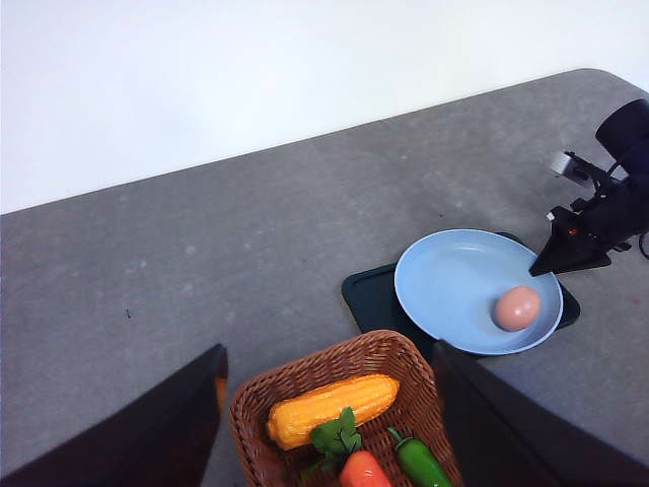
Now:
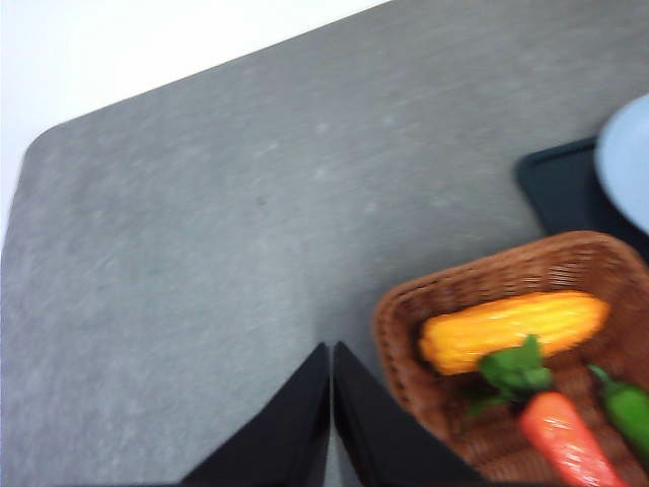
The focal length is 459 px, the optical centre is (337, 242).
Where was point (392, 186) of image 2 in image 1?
[249, 299]
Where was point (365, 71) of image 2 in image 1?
[229, 206]
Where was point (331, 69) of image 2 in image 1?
[199, 202]
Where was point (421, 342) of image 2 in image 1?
[267, 424]
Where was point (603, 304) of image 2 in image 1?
[395, 382]
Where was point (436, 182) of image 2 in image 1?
[284, 295]
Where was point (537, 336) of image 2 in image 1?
[351, 409]
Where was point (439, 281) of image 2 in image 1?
[282, 372]
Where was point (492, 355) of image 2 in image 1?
[320, 427]
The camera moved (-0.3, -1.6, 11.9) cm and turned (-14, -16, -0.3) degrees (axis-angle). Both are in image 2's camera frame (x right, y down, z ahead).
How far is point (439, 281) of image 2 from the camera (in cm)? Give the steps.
In image 1: (282, 372)
Lens distortion: small
With the camera's turn undone = (282, 372) rotated by (14, 16, 0.3) degrees = (411, 256)
Shift in x = 411 - 439 = -28 px
Pixels from centre = 411 - 337 = 74 px
Depth = (focal length * move right - pixels from centre * move ahead) / shift = (459 * (-0.3) - 74 * 11.9) / (-28) = (-137.7 - 880.6) / (-28) = -1018.3 / (-28) = 36.4 cm
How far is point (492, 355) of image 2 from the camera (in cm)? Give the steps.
In image 1: (320, 427)
Lens distortion: small
With the camera's turn undone = (320, 427) rotated by (14, 16, 0.3) degrees = (447, 309)
Shift in y = 309 - 355 = -46 px
Pixels from centre = 309 - 242 = 67 px
Depth = (focal length * move down - pixels from centre * move ahead) / shift = (459 * (-1.6) - 67 * 11.9) / (-46) = (-734.4 - 797.3) / (-46) = -1531.7 / (-46) = 33.3 cm
